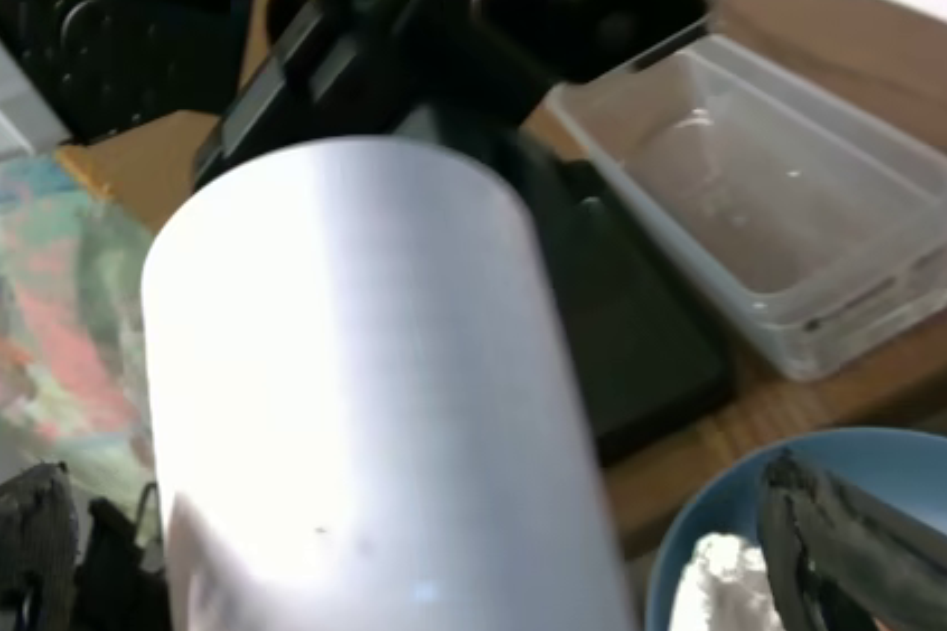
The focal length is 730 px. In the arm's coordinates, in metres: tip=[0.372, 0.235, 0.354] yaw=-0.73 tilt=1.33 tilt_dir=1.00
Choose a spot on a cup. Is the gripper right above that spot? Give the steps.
Cup: pixel (363, 374)
Where the gripper would land: (401, 524)
Gap right in the image ≈ 0.006 m (measured parallel to the ground, though from here the point appears left of the landing spot)
Gap up in the image ≈ 0.010 m
Image right, in the arm's axes = (cos(yaw), sin(yaw)) = (cos(-0.73), sin(-0.73)) = (0.745, -0.667)
Image up, in the arm's axes = (-sin(yaw), cos(yaw)) = (0.667, 0.745)
Move = gap right × image right + gap up × image up = 0.006 × (0.745, -0.667) + 0.010 × (0.667, 0.745) = (0.011, 0.003) m
Target = tip + move = (0.372, 0.235) + (0.011, 0.003) = (0.383, 0.238) m
Length of the move = √(0.011² + 0.003²) = 0.011 m
Lined up (within 0.02 m)? 0.011 < 0.02, so yes
